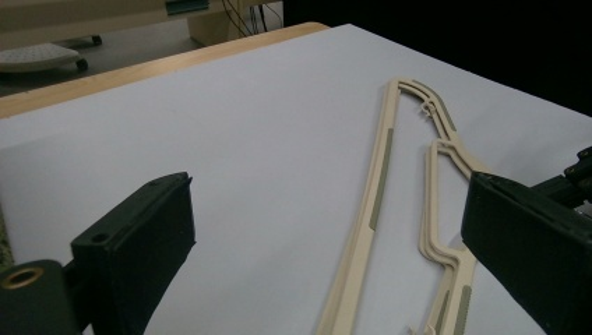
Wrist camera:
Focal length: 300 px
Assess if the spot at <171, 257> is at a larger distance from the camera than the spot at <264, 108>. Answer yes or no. no
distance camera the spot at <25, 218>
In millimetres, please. 244
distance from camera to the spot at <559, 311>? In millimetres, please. 65
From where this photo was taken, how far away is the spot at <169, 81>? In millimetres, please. 420
